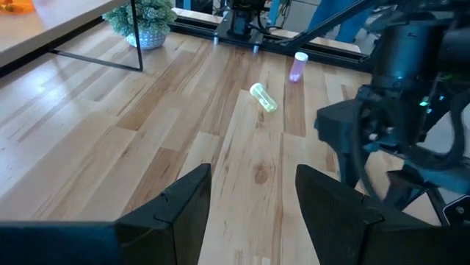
**After going 900 millimetres forward, am I still short of the bottle at pixel (258, 93)? True or false?**
False

**Tell me if the bottle at pixel (258, 93) is further right than the fingers. True or false?**
True

